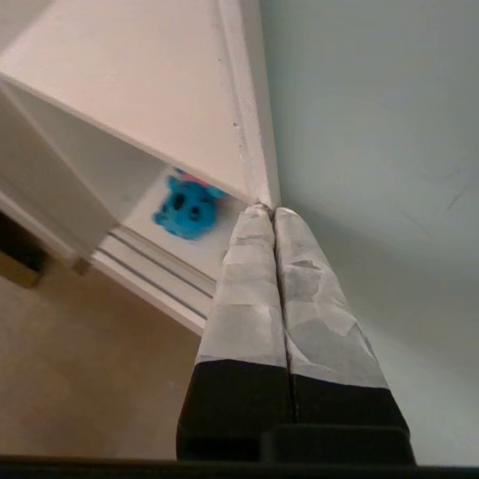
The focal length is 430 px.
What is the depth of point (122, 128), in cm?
45.0
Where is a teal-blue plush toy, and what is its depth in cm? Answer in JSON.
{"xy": [187, 215], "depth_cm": 87.5}
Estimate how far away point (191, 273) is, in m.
0.915
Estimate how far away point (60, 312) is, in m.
1.007
